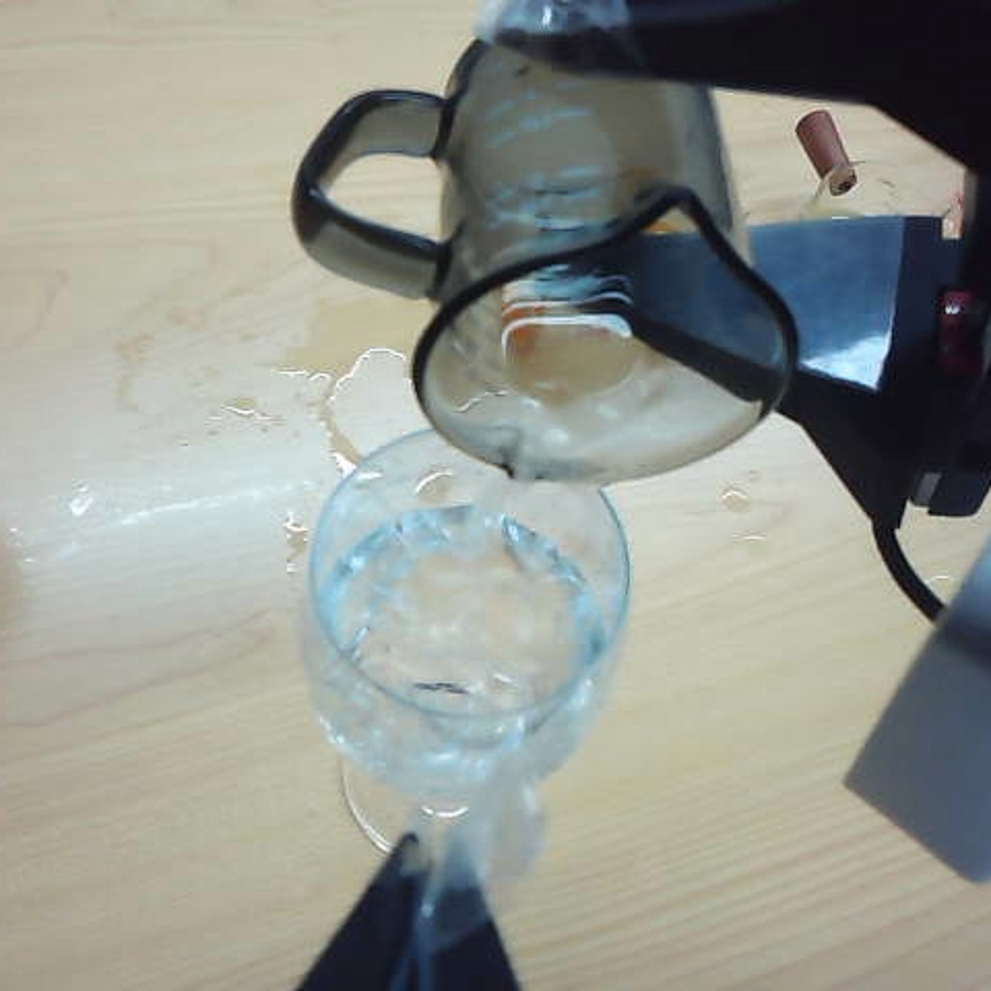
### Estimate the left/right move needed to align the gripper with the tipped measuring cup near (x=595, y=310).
2.0 cm right, more or less.

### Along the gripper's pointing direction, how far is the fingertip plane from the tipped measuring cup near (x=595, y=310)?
Looks like 7.7 cm.

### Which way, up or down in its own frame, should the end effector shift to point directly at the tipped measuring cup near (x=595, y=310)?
It's up in the gripper's frame.

